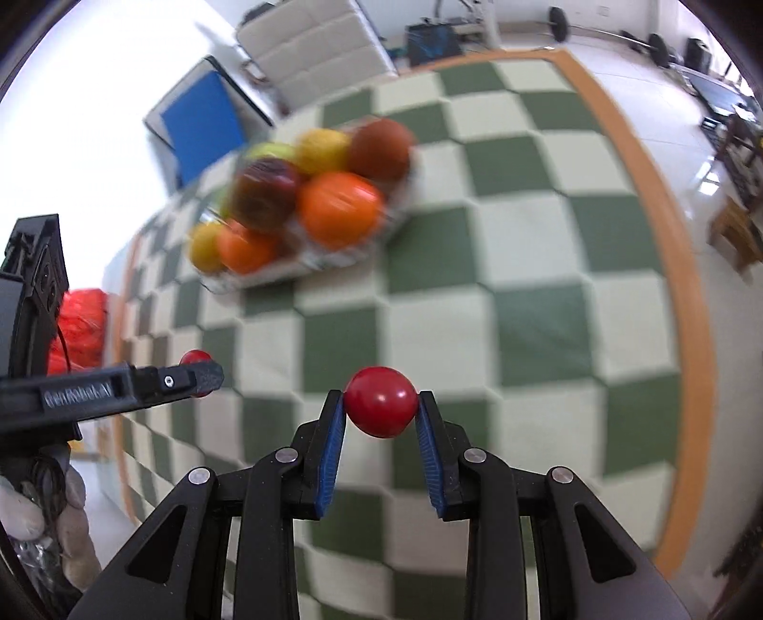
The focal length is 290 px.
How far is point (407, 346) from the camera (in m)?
0.24
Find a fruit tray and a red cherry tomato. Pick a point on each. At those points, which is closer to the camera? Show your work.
Fruit tray: at (303, 257), depth: about 26.0 cm
Red cherry tomato: at (380, 399), depth: about 11.2 cm
Depths: 11.2 < 26.0
Answer: red cherry tomato
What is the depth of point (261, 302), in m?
0.32
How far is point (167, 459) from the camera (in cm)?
34.7
